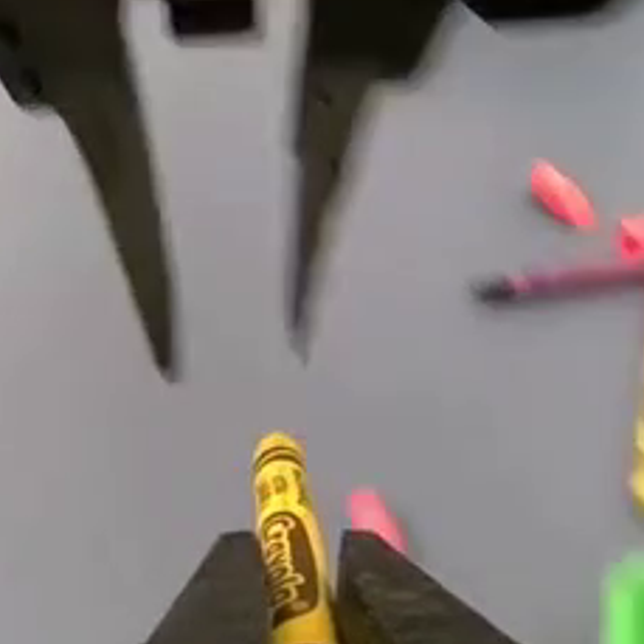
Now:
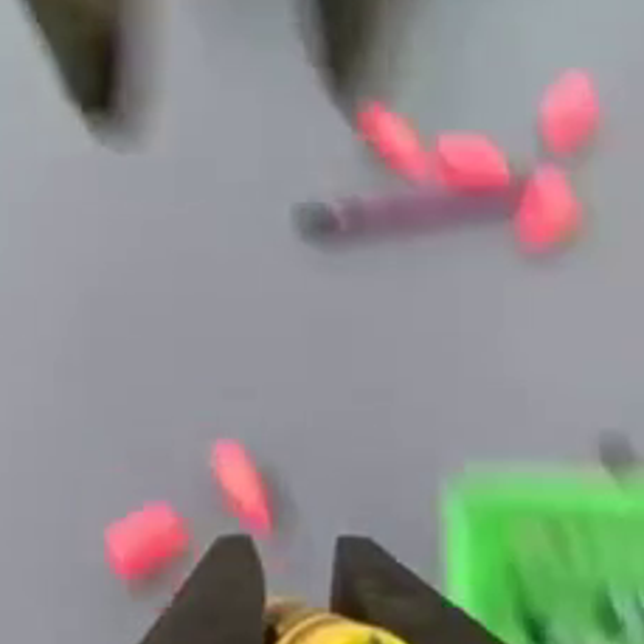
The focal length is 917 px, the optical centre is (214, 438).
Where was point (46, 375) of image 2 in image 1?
[183, 400]
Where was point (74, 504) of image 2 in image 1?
[202, 535]
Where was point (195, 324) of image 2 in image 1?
[338, 365]
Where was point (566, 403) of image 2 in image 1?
out of view
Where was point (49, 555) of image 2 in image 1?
[172, 583]
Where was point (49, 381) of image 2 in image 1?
[186, 406]
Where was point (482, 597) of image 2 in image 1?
out of view
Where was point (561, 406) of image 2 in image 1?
out of view
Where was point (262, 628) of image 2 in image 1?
on the gripper
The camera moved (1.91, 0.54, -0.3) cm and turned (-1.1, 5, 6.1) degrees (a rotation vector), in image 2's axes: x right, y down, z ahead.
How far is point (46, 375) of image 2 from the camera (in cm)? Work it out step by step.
Same point in image 1: (183, 400)
Lens distortion: small
Without the rotation = (183, 400) rotated by (1.1, -5, -6.1) degrees = (98, 390)
Parallax in x = 98 - 46 = 52 px
Pixels from centre = 98 - 214 = -116 px
Depth = (focal length * move right - pixels from centre * move ahead) / parallax = (917 * 1.91 - (-116) * (-0.3)) / 52 = (1751.47 - 34.8) / 52 = 1716.67 / 52 = 33.0 cm
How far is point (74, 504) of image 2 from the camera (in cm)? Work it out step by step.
Same point in image 1: (202, 535)
Lens distortion: small
Without the rotation = (202, 535) rotated by (1.1, -5, -6.1) degrees = (131, 523)
Parallax in x = 131 - 74 = 57 px
Pixels from centre = 131 - 214 = -83 px
Depth = (focal length * move right - pixels from centre * move ahead) / parallax = (917 * 1.91 - (-83) * (-0.3)) / 57 = (1751.47 - 24.9) / 57 = 1726.57 / 57 = 30.3 cm
